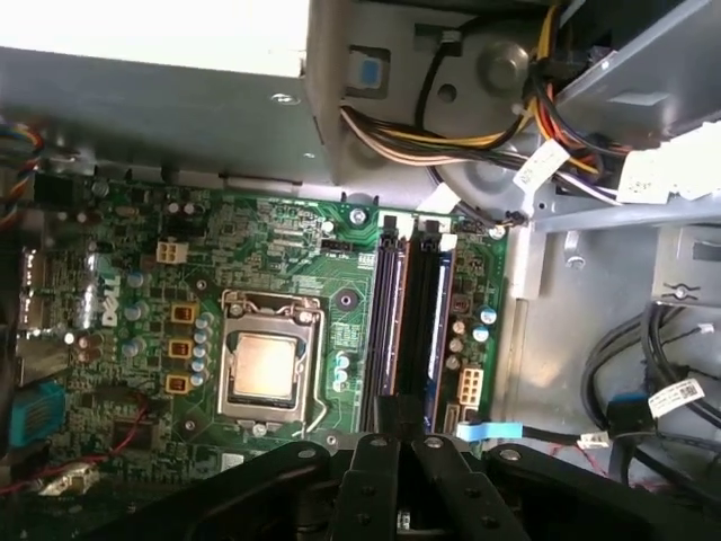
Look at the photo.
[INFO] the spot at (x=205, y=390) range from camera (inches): 9.1
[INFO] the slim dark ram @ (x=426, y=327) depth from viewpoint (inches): 8.8
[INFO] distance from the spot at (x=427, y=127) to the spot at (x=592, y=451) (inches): 7.7
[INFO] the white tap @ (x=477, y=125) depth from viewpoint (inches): Not found.
